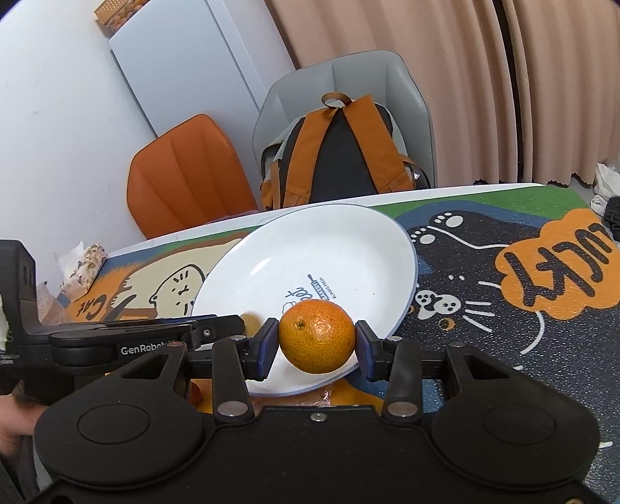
please estimate depth for the spot at <316, 358>
A. 22.8 cm B. 11.9 cm
=> B.
Could you tell me how far apart the spot at <314, 32> and the spot at <390, 312> really are?
A. 134.9 cm B. 240.3 cm C. 75.7 cm
=> A.
Checking: how far is the spot at <93, 218> from my camera right now?
A. 39.4 cm B. 77.8 cm
=> B.
Taking the spot at <390, 312> as the reference, how far behind it is the spot at <352, 93> in depth?
A. 22.7 cm B. 43.2 cm C. 6.2 cm D. 11.9 cm
=> B.
Check which of the spot at <302, 39> and the spot at <318, 81> is farther from the camera.
A. the spot at <302, 39> B. the spot at <318, 81>
=> A.
